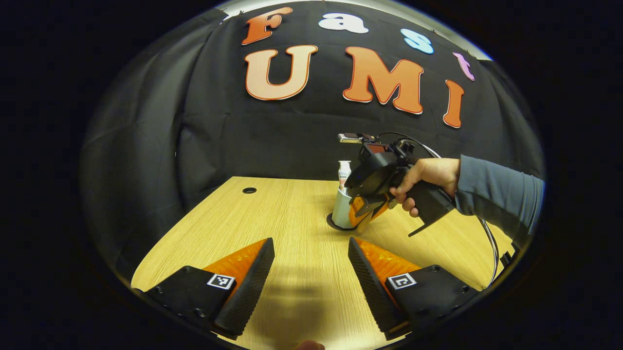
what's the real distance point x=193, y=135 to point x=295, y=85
approx. 50 centimeters
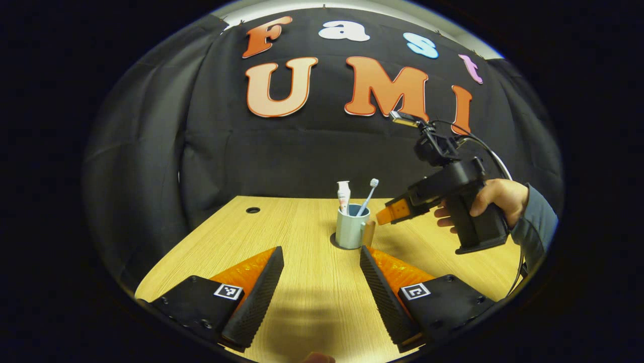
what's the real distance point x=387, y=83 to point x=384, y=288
approx. 75 centimeters
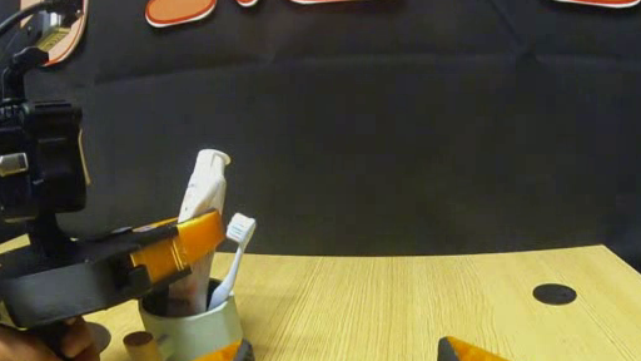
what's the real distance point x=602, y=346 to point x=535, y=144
approx. 30 centimeters
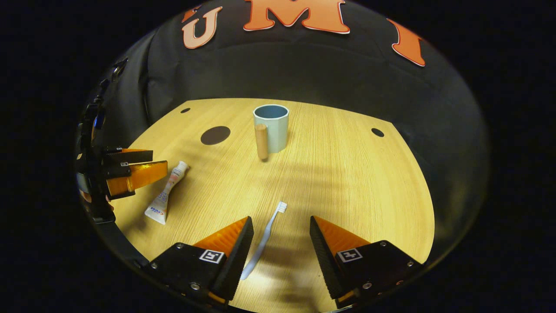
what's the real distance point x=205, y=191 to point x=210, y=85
approx. 63 centimeters
